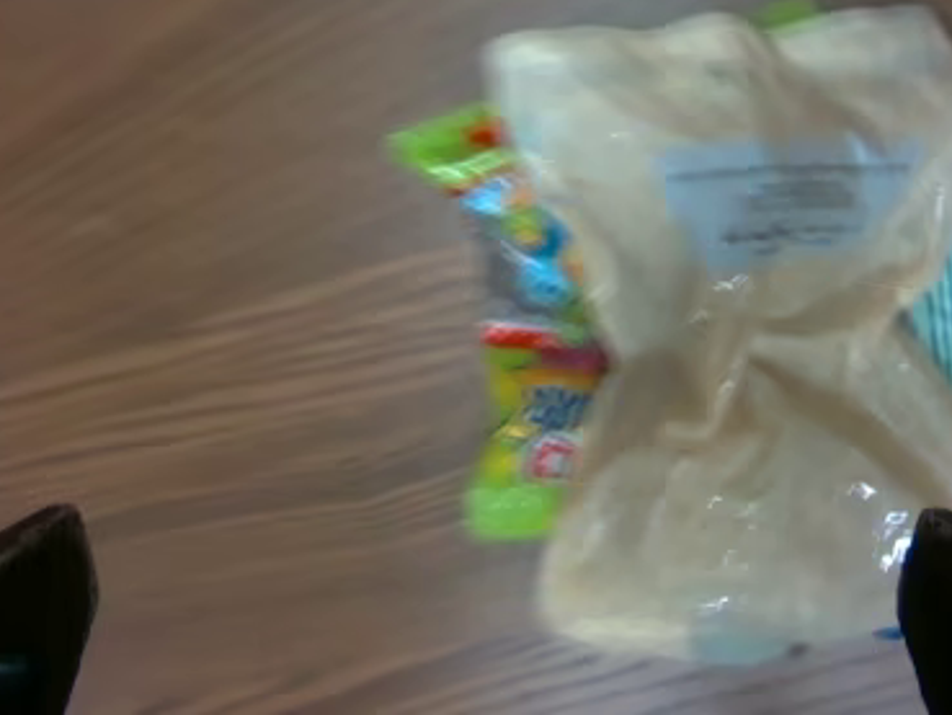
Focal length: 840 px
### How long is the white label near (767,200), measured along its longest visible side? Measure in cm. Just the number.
6.4

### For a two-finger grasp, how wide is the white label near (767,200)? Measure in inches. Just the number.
1.1

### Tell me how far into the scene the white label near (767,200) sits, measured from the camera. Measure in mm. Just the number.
221

